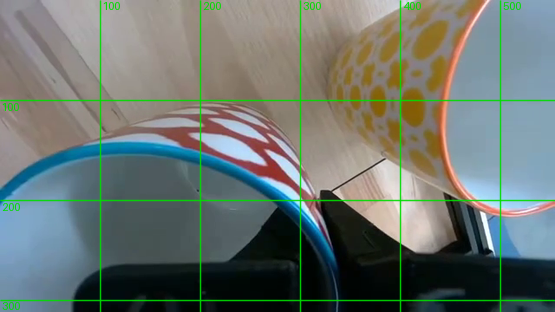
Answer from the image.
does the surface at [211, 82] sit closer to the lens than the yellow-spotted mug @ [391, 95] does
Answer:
No
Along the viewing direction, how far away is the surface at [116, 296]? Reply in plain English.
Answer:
Approximately 1.4 in.
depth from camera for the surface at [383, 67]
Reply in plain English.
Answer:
It's roughly 4.2 in from the lens.
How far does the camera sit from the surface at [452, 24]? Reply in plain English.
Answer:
About 3.2 in from the camera.
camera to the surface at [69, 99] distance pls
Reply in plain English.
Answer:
7.2 in, roughly.
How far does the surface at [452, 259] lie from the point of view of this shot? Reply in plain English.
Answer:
That's 1.4 in.
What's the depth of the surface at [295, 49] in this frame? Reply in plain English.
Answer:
Roughly 6.7 in from the viewpoint.
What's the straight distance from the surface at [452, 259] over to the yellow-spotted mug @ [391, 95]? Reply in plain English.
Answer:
About 3.1 in, straight-line.
